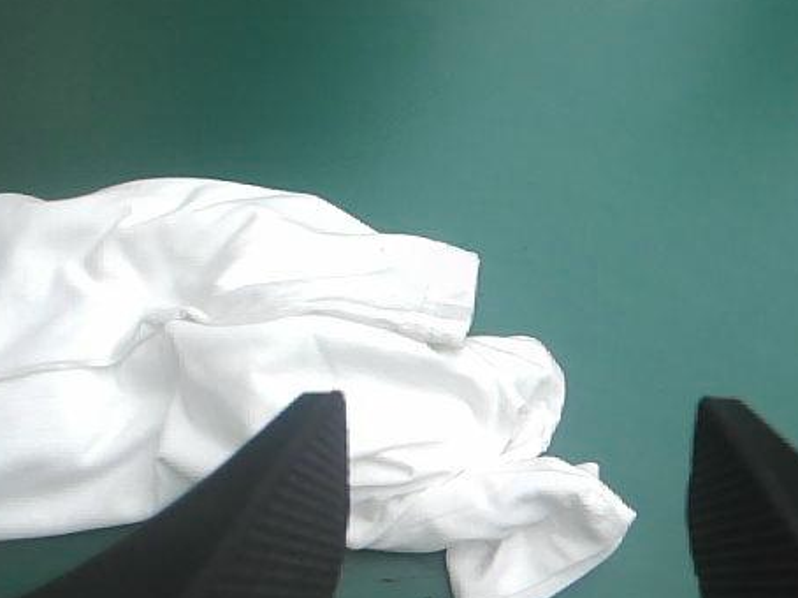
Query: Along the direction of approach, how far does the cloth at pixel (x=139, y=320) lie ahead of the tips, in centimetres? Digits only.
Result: 28.0
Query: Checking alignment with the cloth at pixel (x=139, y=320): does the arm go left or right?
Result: left
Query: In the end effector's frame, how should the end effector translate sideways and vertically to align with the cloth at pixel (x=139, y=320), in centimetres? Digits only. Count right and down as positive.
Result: [-18.4, 12.0]
